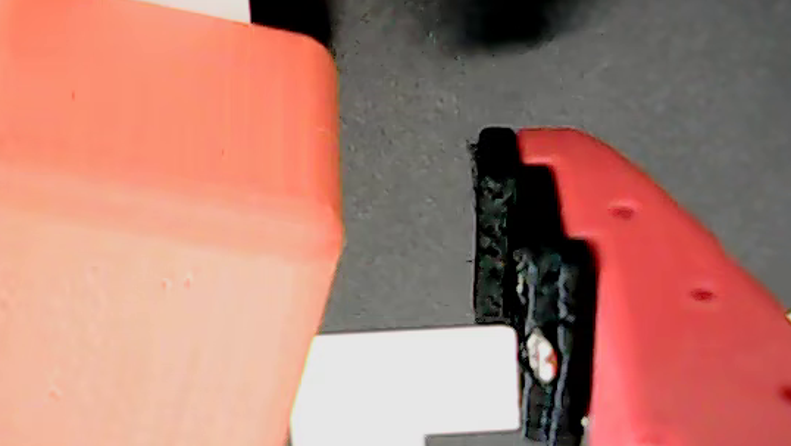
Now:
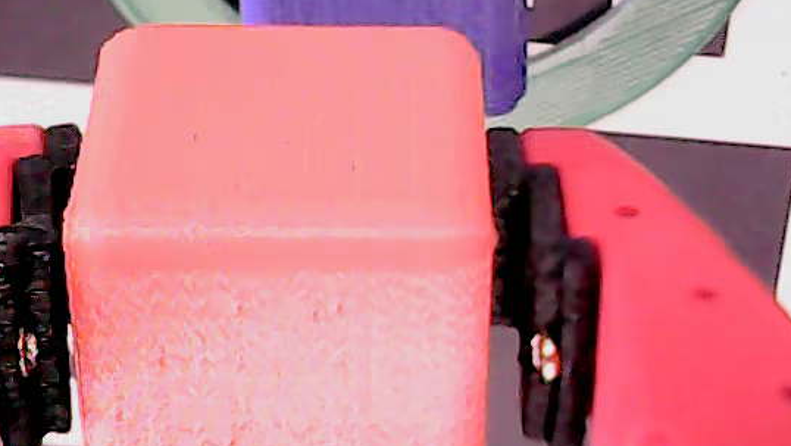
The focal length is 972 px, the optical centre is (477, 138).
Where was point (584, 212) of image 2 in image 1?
moved
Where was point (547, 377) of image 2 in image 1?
moved
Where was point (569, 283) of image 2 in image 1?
moved
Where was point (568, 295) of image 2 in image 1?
moved
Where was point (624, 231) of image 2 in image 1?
moved
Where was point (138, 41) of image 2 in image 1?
moved
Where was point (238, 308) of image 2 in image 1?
moved
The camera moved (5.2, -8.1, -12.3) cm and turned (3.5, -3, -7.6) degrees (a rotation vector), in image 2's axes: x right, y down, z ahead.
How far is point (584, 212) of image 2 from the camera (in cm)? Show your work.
In image 1: it moved, so can't triangulate
Depth by eye: about 10.9 cm
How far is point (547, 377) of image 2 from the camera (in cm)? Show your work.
In image 1: it moved, so can't triangulate
Depth by eye: about 10.1 cm
